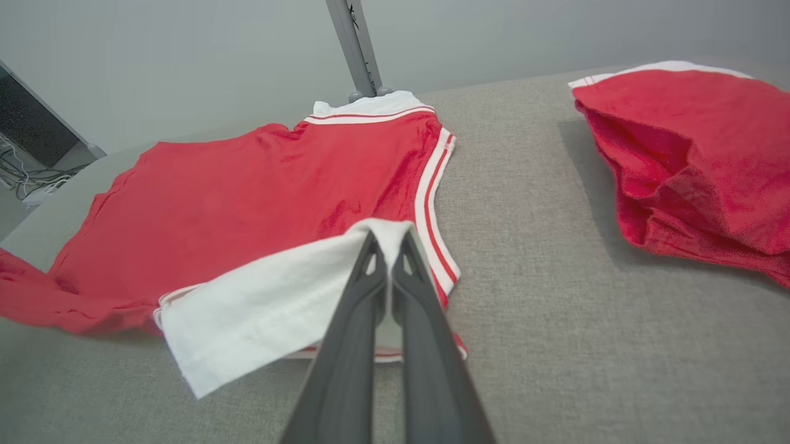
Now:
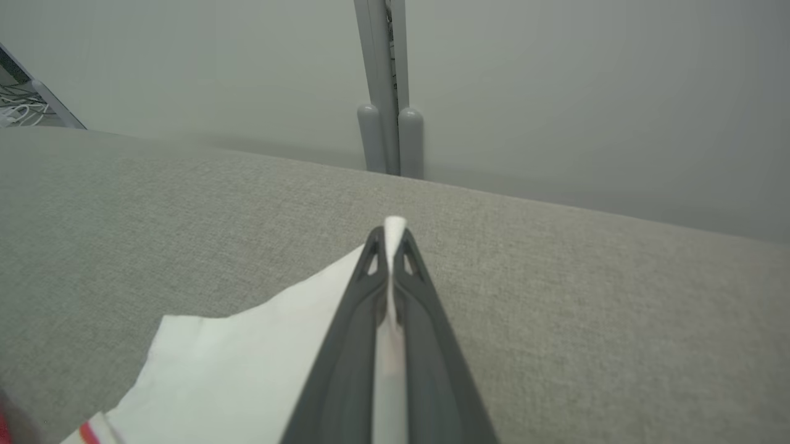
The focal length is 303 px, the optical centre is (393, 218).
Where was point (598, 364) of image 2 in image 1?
[472, 109]
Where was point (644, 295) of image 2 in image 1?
[493, 91]
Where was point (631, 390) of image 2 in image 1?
[484, 110]
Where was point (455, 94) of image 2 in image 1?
[409, 69]
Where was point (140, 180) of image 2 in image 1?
[248, 129]
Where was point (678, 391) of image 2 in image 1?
[502, 106]
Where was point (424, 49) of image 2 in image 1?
[383, 44]
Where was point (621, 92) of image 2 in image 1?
[506, 39]
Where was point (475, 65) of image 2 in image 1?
[416, 47]
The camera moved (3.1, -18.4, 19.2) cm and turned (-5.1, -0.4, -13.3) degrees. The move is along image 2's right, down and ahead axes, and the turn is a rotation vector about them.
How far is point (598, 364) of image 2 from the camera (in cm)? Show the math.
Match in image 1: (472, 109)
Lens distortion: small
With the camera's turn undone = (472, 109) rotated by (5.1, 0.4, 13.3) degrees = (504, 100)
Disparity in y = 100 - 364 = -264 px
Pixels from centre = 100 - 218 = -118 px
Depth = (focal length * move down - pixels from centre * move ahead) / disparity = (303 * (-18.4) - (-118) * 19.2) / (-264) = (-5575.2 - (-2265.6)) / (-264) = -3309.6 / (-264) = 12.5 cm
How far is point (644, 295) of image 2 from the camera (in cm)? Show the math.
Match in image 1: (493, 91)
Lens distortion: small
With the camera's turn undone = (493, 91) rotated by (5.1, 0.4, 13.3) degrees = (530, 86)
Disparity in y = 86 - 295 = -209 px
Pixels from centre = 86 - 218 = -132 px
Depth = (focal length * move down - pixels from centre * move ahead) / disparity = (303 * (-18.4) - (-132) * 19.2) / (-209) = (-5575.2 - (-2534.4)) / (-209) = -3040.8 / (-209) = 14.5 cm
